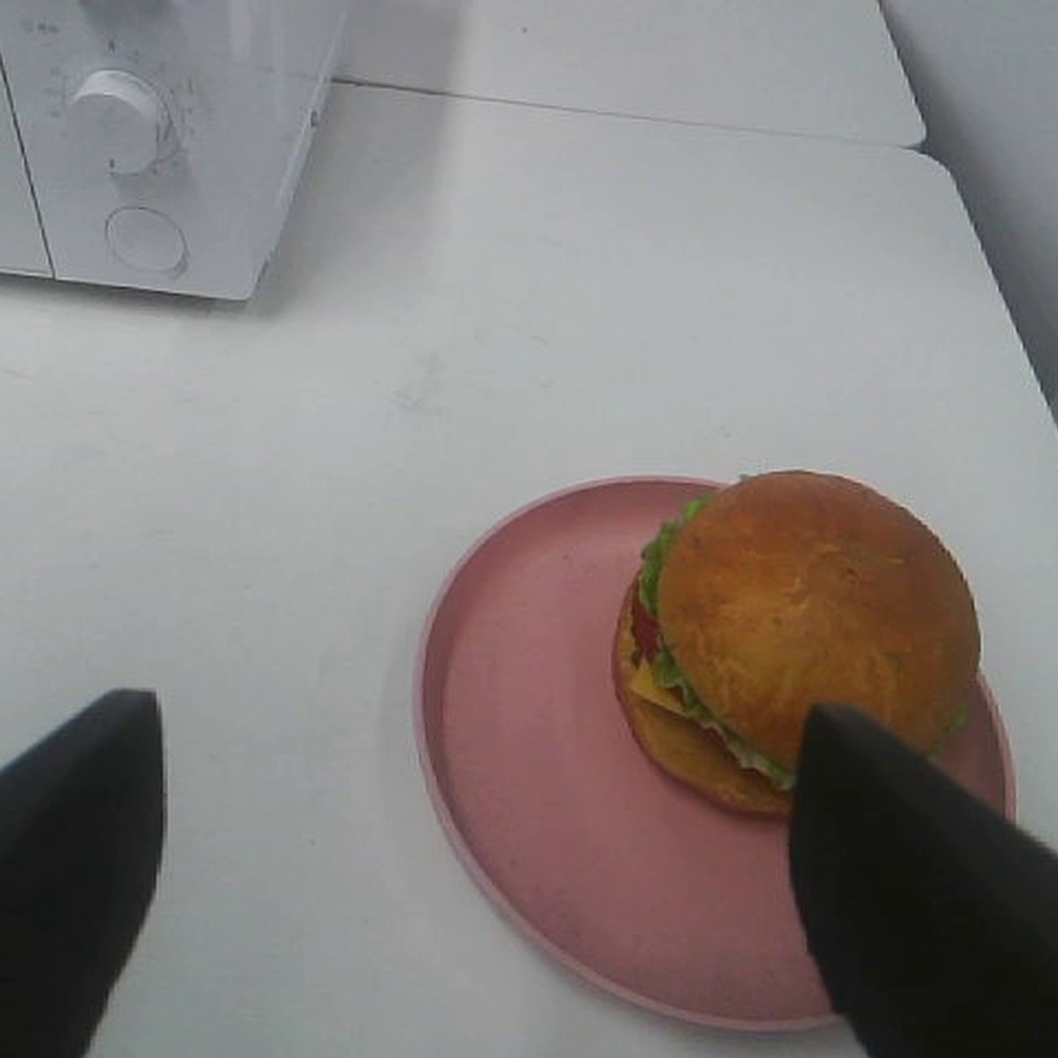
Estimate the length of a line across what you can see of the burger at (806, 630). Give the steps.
Actual size ≈ 11.3 cm
Endpoints: (624, 707), (958, 567)
Apparent size = sqrt((958 - 624)^2 + (707 - 567)^2) = 362 px
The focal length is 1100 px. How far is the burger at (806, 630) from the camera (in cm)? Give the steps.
Depth = focal length * actual size / apparent size = 1100 * 11.3 / 362 = 34.3 cm
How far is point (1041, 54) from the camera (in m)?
0.646
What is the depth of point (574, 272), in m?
0.575
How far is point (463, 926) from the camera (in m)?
0.344
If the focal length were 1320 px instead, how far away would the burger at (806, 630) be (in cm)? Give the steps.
Depth = focal length * actual size / apparent size = 1320 * 11.3 / 362 = 41.2 cm
